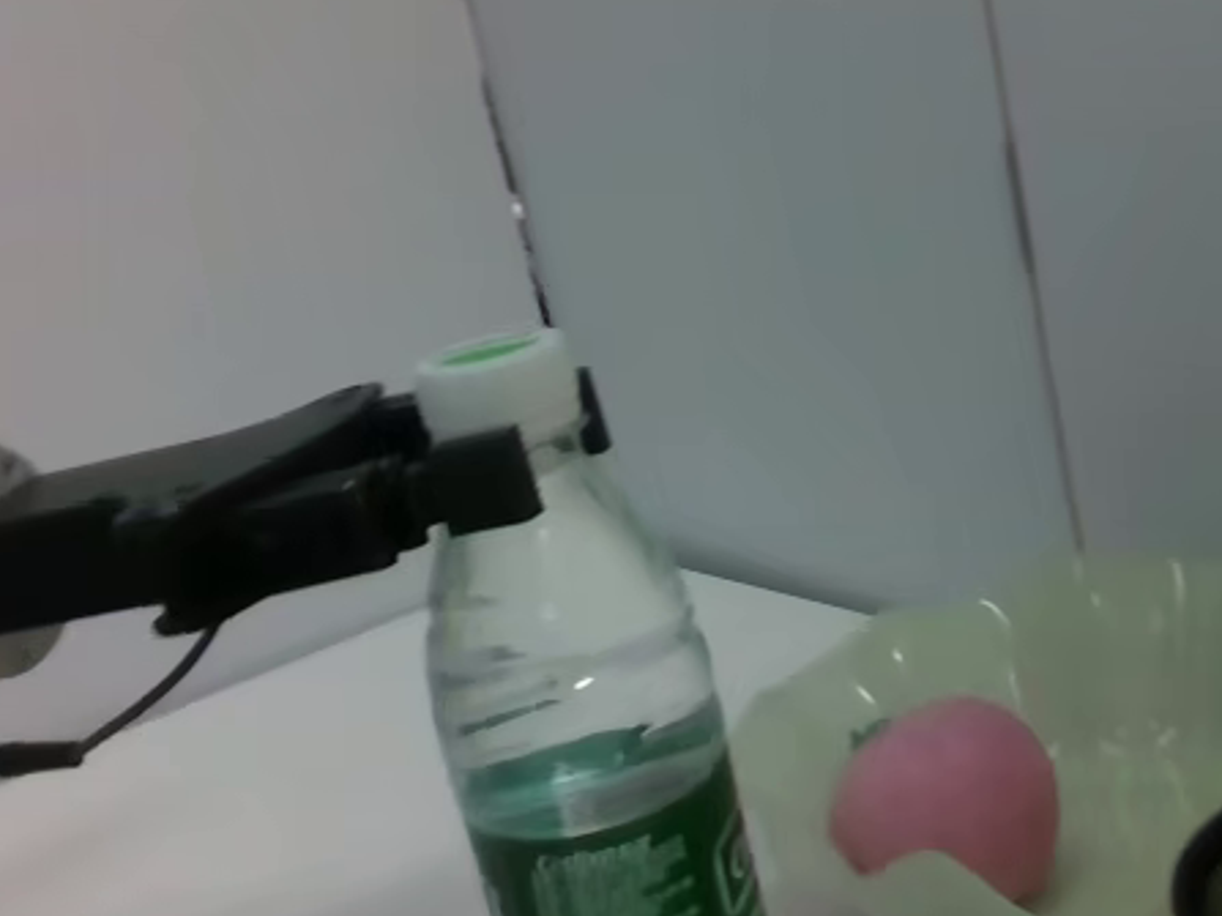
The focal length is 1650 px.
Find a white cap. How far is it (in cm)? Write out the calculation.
Pixel: (512, 378)
Edges: (420, 403), (574, 379)
Size in the image = sqrt((574 - 420)^2 + (403 - 379)^2) = 156 px
Physical size ≈ 3.5 cm
Depth = focal length * physical size / size in the image = 1650 * 3.5 / 156 = 37.0 cm
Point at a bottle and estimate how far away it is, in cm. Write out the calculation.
Pixel: (575, 698)
Edges: (449, 767), (718, 705)
Size in the image = sqrt((718 - 449)^2 + (767 - 705)^2) = 276 px
Physical size ≈ 6.3 cm
Depth = focal length * physical size / size in the image = 1650 * 6.3 / 276 = 37.7 cm
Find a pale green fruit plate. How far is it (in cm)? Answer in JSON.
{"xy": [1182, 684], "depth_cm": 54.3}
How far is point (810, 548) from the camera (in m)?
0.773
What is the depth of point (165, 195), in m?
0.801
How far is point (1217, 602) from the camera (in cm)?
54.0
